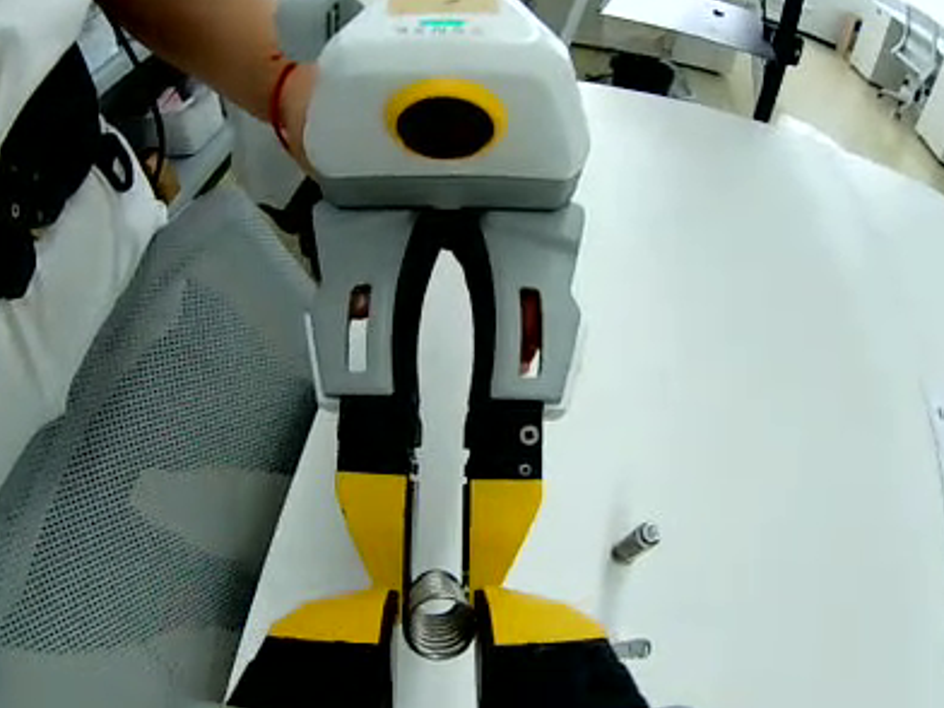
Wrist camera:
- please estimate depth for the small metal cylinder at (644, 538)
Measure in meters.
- 0.248 meters
